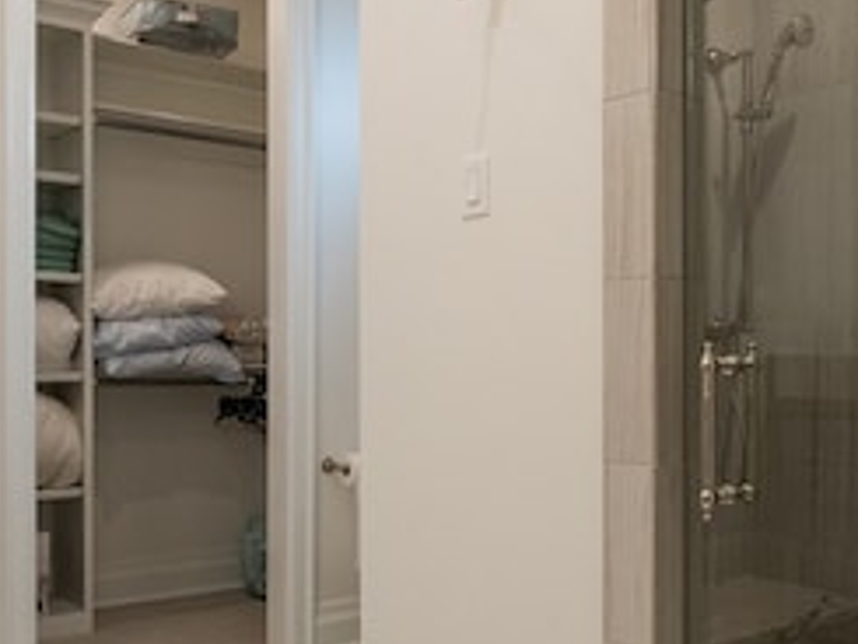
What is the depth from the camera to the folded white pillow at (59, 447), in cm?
334.8
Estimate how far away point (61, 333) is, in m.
3.383
